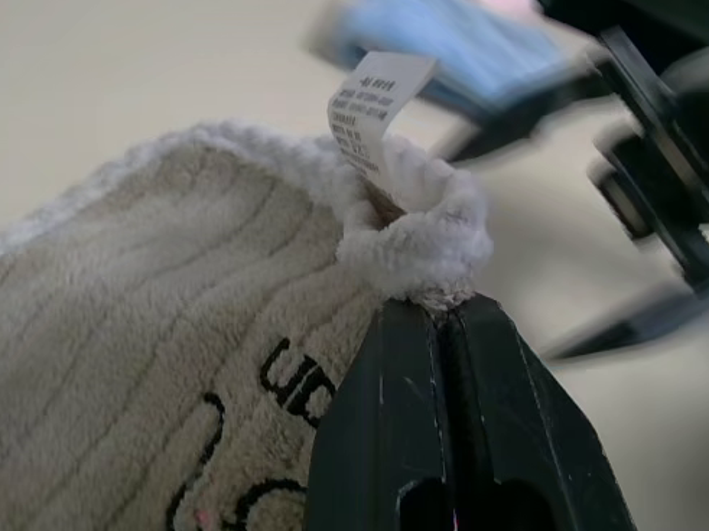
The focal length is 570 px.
At which pixel can you see the small white tag, and how far away, in mm? It may not be in the frame, in which case answer skip.
Answer:
(371, 103), 109 millimetres
Where along the depth axis is point (341, 90), counting from the camera (mm)?
Answer:
118 millimetres
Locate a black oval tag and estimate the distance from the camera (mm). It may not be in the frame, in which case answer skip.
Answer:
skip
the depth at point (101, 461) (mm)?
Answer:
105 millimetres
